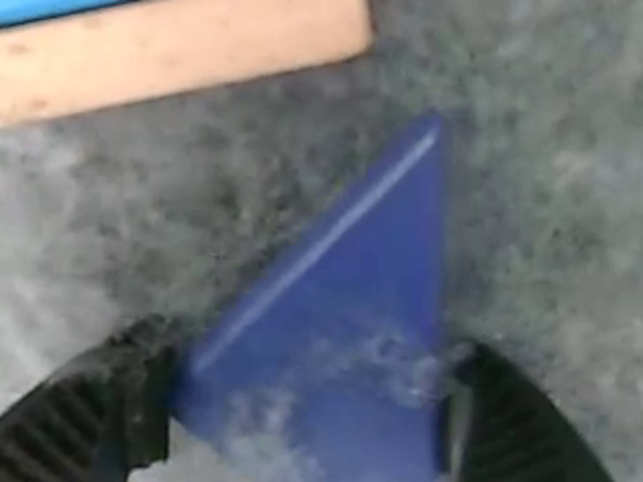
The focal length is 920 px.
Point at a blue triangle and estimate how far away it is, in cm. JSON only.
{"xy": [315, 384], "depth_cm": 11.3}
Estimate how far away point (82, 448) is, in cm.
10.1
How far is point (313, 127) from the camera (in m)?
0.109
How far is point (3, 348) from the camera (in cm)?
12.4
